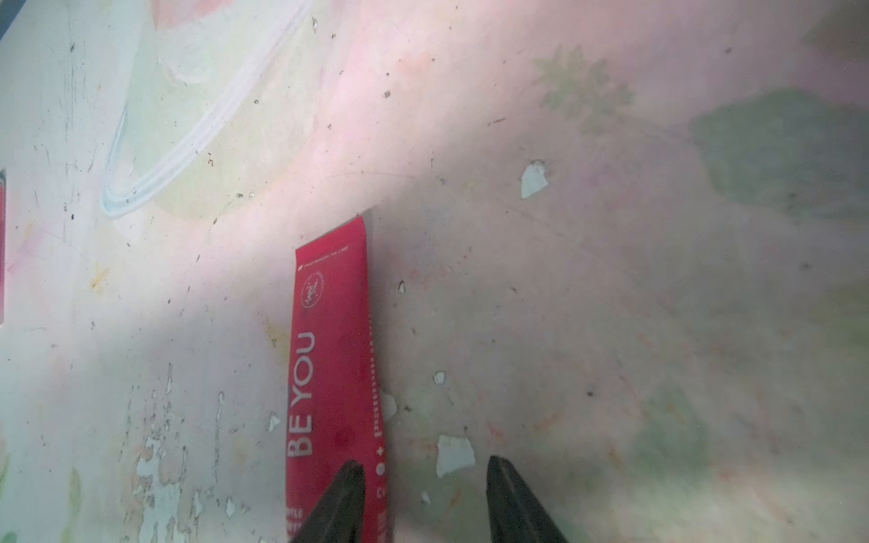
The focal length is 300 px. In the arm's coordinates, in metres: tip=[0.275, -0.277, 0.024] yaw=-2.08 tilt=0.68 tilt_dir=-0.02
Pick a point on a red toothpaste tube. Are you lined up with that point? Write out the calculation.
Red toothpaste tube: pixel (331, 338)
Where the gripper would land if lowered straight down: (439, 445)
Offset right in the picture ≈ -0.042 m
Offset up in the picture ≈ 0.035 m
Picture right, in the arm's axes = (cos(yaw), sin(yaw)) = (cos(-2.08), sin(-2.08)) = (-0.487, -0.873)
Picture up, in the arm's axes = (-sin(yaw), cos(yaw)) = (0.873, -0.487)
Move = offset right × picture right + offset up × picture up = -0.042 × (-0.487, -0.873) + 0.035 × (0.873, -0.487) = (0.051, 0.020) m
Target = tip + move = (0.275, -0.277) + (0.051, 0.020) = (0.326, -0.257) m
Length of the move = √(0.051² + 0.020²) = 0.055 m
Lined up (within 0.02 m)? 0.055 ≥ 0.02, so no
